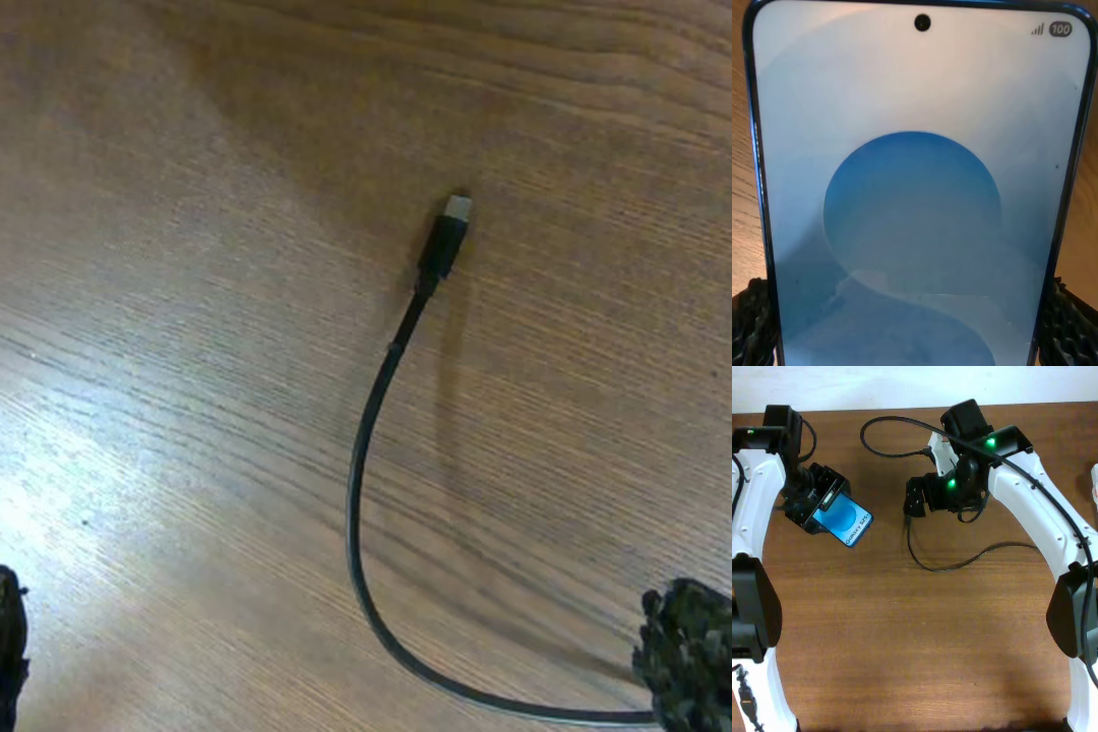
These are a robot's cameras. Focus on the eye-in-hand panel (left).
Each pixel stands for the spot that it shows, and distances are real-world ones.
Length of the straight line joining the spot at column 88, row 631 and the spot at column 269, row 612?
10.6 cm
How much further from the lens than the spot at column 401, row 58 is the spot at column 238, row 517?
5.5 cm
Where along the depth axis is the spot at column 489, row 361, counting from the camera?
21.2 cm
